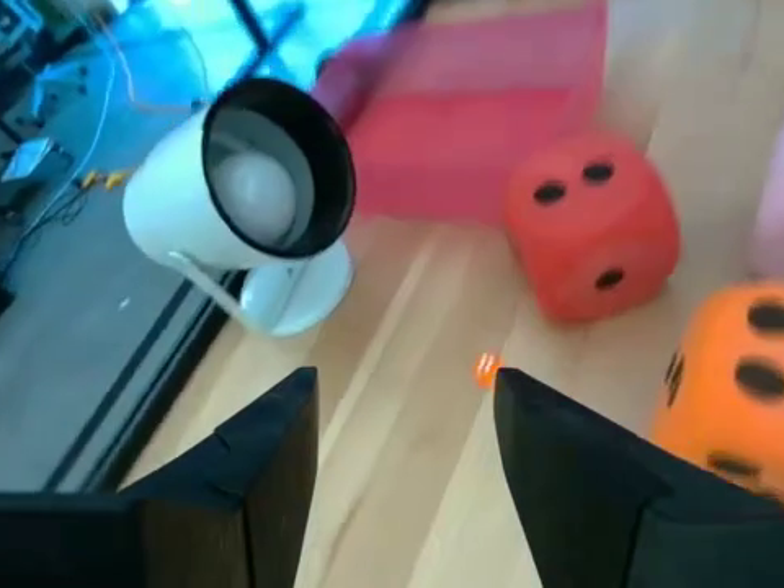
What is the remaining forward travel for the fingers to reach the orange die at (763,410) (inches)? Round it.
3 inches
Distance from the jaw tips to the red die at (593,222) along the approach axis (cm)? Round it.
19 centimeters
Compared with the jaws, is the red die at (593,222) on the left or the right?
right
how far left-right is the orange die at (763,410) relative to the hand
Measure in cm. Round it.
right: 14 centimeters
